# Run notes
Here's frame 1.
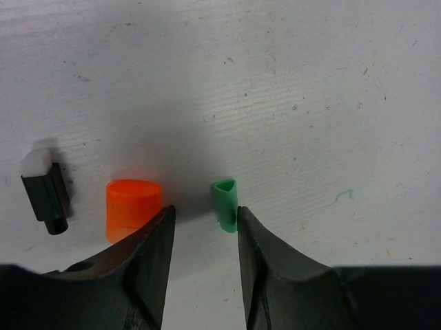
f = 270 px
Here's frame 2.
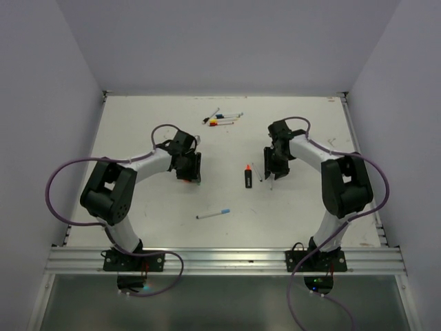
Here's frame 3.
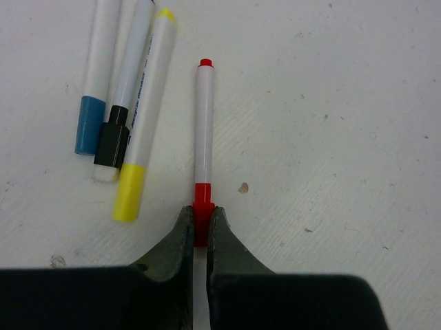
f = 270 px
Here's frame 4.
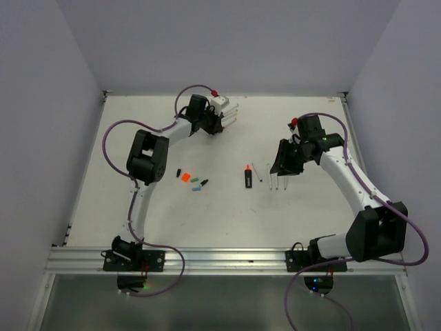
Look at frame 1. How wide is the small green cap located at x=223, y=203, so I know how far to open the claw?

~0.014 m.

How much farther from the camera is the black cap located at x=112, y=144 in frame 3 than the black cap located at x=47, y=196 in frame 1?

0.025 m.

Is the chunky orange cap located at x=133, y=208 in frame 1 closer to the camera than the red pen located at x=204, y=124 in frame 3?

Yes.

